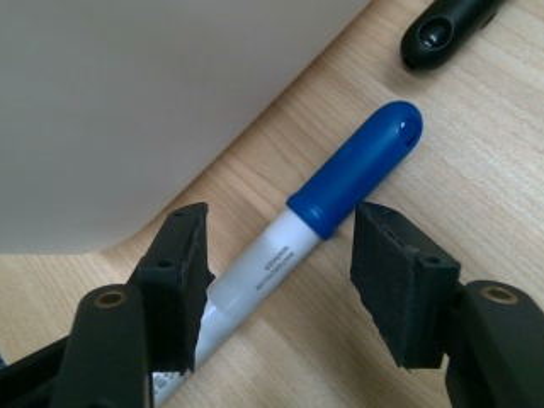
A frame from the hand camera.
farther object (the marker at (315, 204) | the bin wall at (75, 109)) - The marker.
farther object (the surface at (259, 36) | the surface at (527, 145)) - The surface at (527, 145).
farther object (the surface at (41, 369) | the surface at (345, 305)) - The surface at (345, 305).
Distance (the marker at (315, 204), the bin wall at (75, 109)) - 67 millimeters.
